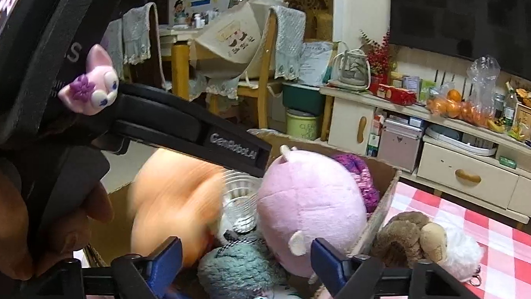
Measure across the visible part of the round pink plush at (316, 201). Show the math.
Real size ≈ 8.2 cm
Edge pixels: (264, 237), (352, 177)
Size in the image = √((352 − 264)² + (237 − 177)²) = 107 px
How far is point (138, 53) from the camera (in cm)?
147.0
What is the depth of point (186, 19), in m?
2.352
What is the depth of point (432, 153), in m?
1.148
